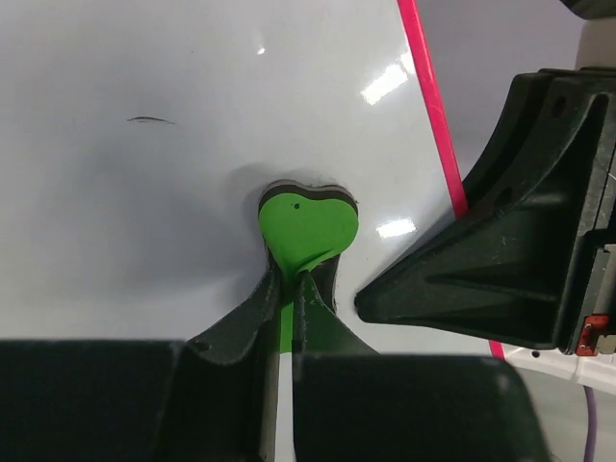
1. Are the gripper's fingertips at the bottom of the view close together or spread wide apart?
Close together
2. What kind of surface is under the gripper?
A shiny white surface
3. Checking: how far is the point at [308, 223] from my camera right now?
0.134 m
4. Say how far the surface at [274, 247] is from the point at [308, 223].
0.015 m
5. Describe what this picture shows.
Dark gripper fingers are over a green object with black edges on a shiny white surface, with a black robot part and a pinkish-red strip on the right.
